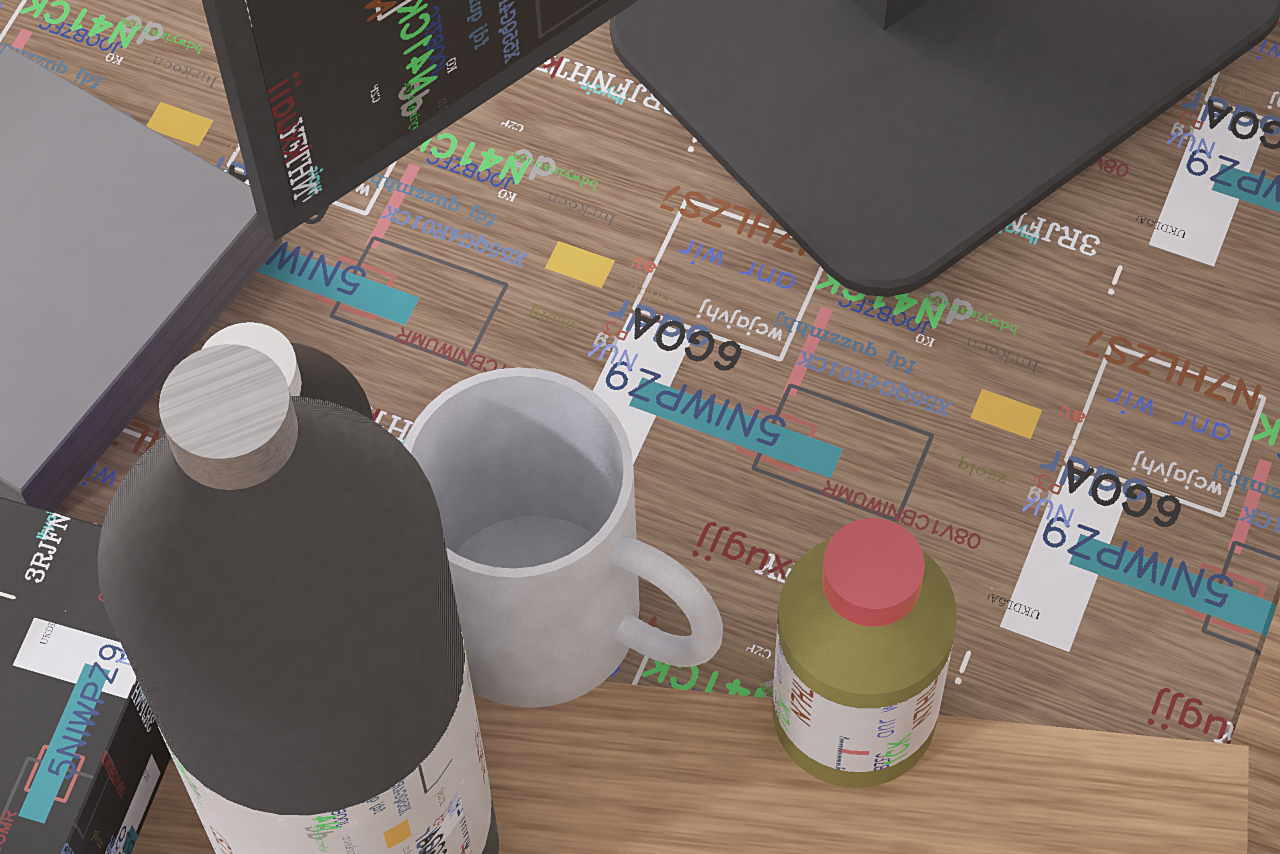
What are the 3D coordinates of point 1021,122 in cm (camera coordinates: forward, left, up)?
(103.7, -14.1, 11.3)

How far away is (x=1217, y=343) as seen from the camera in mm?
1004

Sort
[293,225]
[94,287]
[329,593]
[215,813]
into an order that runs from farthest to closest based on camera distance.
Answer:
[94,287]
[293,225]
[215,813]
[329,593]

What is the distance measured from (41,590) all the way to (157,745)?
66mm

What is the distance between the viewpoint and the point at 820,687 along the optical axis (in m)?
0.862

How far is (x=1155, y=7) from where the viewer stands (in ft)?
3.480

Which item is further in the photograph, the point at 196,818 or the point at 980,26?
the point at 980,26

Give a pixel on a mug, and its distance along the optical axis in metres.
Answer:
(536, 505), 0.964 metres

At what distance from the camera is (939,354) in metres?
1.004

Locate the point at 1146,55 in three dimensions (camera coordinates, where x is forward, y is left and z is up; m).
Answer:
(1.051, -0.190, 0.139)

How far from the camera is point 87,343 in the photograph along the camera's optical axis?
0.977 m

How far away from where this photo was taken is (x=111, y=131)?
101.8 centimetres

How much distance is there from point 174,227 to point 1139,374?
34.8 cm

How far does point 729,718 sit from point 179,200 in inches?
10.72

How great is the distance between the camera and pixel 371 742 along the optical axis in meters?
0.732

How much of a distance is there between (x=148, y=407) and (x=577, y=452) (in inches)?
6.90

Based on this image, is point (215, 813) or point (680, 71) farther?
point (680, 71)

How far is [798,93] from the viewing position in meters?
1.045
